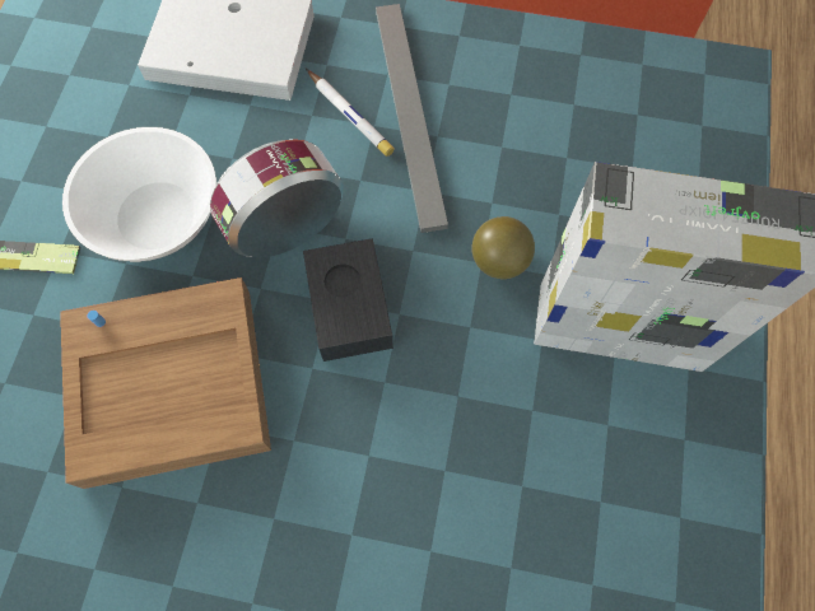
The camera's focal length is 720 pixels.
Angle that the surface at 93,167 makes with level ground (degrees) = 67
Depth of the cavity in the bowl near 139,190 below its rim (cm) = 3.4
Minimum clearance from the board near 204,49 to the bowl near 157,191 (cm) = 6.9
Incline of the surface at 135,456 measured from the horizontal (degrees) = 0
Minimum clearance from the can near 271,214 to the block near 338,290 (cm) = 1.6
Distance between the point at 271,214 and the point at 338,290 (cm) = 6.6
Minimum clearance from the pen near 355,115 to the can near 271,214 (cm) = 5.6
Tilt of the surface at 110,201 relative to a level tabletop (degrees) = 51
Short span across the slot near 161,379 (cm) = 5.0
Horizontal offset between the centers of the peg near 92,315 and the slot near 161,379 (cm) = 5.9
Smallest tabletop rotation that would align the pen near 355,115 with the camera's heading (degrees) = 41
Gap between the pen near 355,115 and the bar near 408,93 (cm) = 0.8
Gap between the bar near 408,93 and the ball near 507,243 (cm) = 2.6
